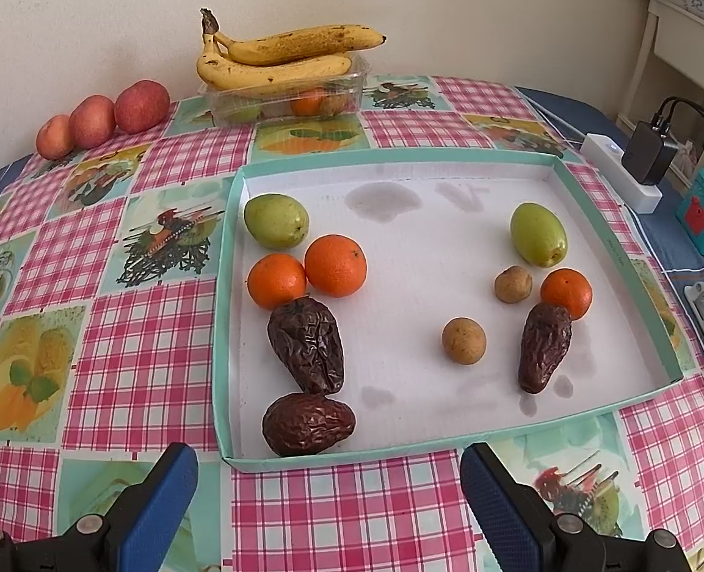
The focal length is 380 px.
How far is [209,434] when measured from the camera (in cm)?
18.3

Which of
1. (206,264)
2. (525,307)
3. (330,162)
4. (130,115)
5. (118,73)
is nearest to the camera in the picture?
(525,307)

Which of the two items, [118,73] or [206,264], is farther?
[118,73]

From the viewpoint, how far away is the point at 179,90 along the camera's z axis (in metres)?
0.46

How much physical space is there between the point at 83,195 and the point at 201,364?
27.8 centimetres

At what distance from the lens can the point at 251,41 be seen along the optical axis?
35.2 cm

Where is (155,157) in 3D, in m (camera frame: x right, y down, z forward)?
(-0.211, -0.151, 0.357)

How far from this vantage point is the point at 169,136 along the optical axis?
1.309 ft

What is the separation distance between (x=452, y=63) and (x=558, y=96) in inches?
7.91

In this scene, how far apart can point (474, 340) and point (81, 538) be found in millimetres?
193

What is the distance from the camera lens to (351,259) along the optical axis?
21.6 centimetres

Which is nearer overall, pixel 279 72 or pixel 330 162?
pixel 330 162

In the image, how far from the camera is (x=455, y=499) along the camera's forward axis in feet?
0.53

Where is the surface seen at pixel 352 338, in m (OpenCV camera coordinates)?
(0.000, 0.031, 0.218)

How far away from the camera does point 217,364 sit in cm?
18.0

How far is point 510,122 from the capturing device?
416 mm

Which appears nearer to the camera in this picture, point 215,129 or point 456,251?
point 456,251

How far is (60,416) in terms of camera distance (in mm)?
182

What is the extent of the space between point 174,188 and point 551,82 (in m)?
0.59

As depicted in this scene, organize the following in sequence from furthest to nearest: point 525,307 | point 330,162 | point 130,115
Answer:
point 130,115, point 330,162, point 525,307

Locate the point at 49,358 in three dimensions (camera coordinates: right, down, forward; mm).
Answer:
(-226, 45, 210)

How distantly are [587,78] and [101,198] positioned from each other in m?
0.74

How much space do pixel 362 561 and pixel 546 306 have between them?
17.1 centimetres
